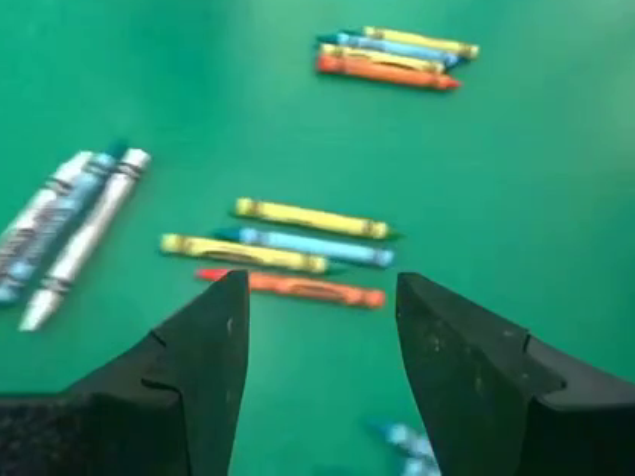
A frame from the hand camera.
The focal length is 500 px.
In the camera's view, shifting the gripper which way, right or left, would narrow the sideways gap to the gold crayon seen at (195, 247)?

left

Suppose the robot picks up the blue crayon seen at (347, 253), then the gold crayon seen at (195, 247). Which way does its hand move between the picks, right or left?

left

